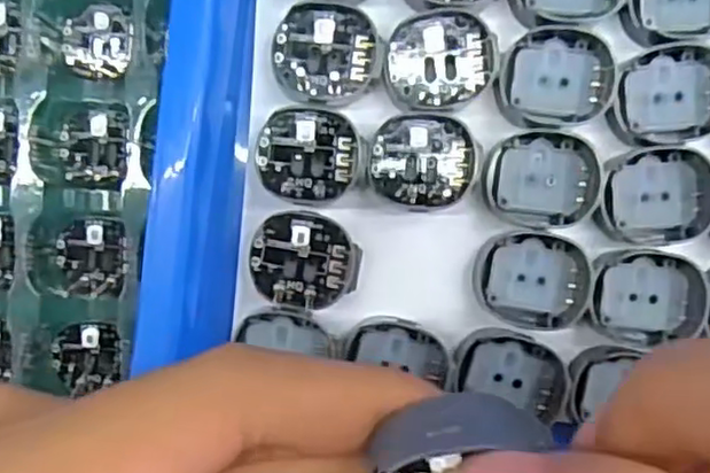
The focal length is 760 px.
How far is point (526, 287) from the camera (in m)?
0.197
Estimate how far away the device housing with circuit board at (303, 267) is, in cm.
20.1
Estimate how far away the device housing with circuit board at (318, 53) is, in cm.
19.9
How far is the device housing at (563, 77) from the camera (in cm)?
19.8
